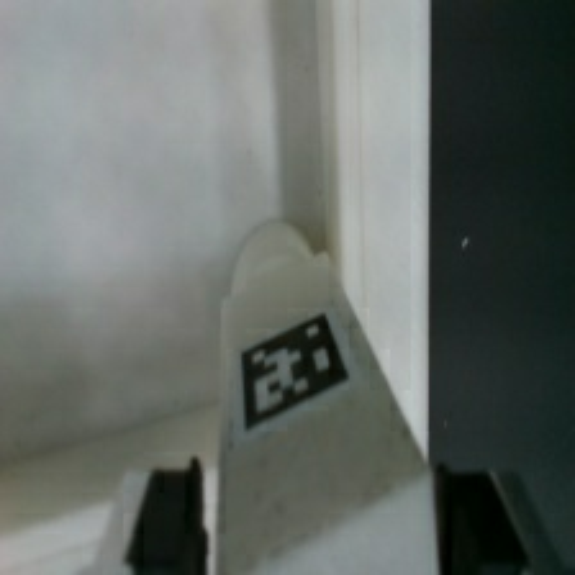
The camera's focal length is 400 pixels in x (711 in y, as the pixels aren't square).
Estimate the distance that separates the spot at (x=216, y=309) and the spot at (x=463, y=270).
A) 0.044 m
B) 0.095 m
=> B)
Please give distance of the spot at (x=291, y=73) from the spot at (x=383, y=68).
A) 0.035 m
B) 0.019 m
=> A)
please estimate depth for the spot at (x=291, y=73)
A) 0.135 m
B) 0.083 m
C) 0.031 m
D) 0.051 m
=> A)
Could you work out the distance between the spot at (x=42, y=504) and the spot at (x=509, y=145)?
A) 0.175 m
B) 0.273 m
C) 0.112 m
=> A)
